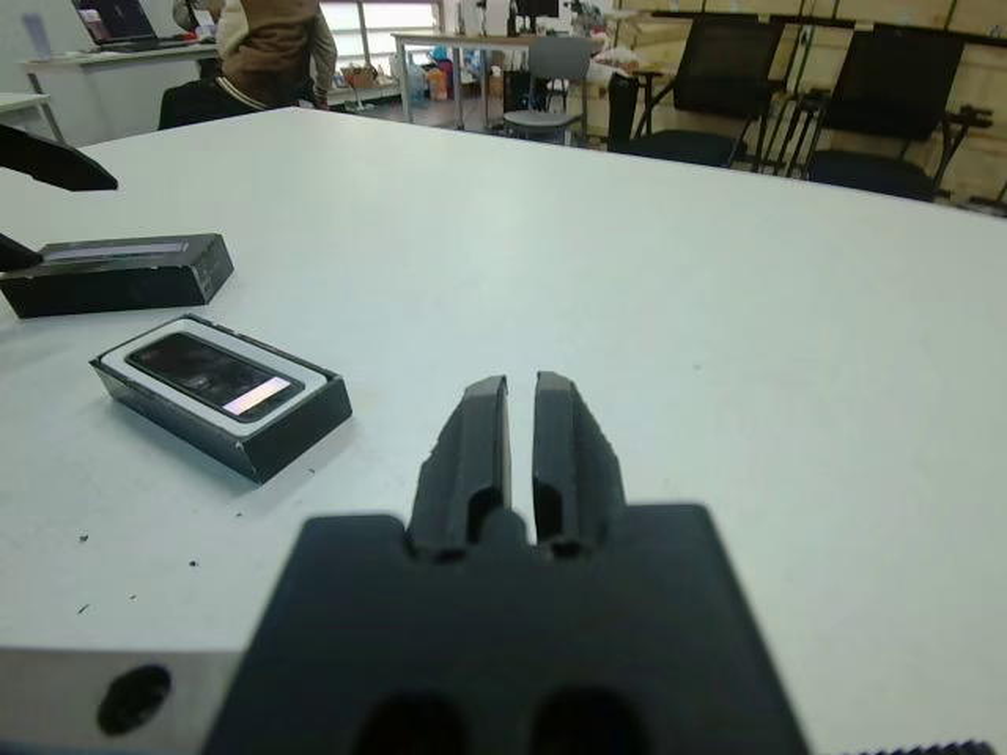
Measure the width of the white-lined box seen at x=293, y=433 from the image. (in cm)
5.6 centimeters
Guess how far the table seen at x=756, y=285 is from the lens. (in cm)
35.3 centimeters
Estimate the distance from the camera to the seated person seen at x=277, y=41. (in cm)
185.0 centimeters
